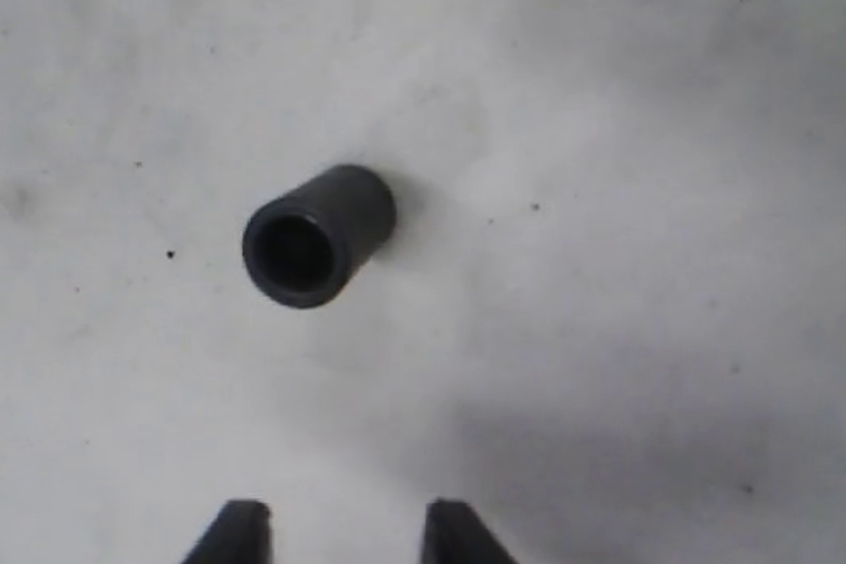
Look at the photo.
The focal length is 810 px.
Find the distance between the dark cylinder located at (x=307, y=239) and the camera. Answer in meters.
0.133 m

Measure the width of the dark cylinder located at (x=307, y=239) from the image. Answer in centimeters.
1.6 cm

